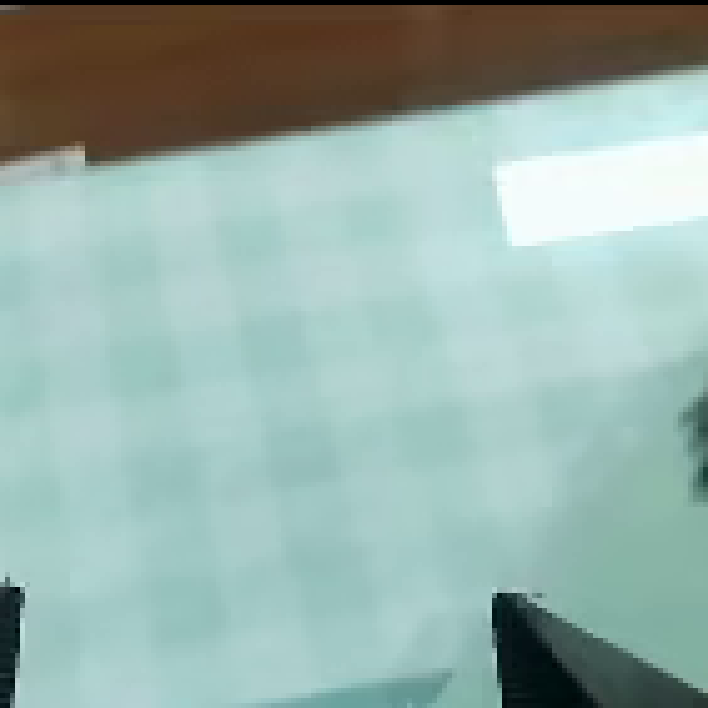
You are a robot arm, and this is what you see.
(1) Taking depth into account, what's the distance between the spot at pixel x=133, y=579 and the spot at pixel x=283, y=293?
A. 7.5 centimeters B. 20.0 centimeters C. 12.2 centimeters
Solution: B
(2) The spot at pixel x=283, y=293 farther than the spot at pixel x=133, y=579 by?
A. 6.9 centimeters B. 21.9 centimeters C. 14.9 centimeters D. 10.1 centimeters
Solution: D
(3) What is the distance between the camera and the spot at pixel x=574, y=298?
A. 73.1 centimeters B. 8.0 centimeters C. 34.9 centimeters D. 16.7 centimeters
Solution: A
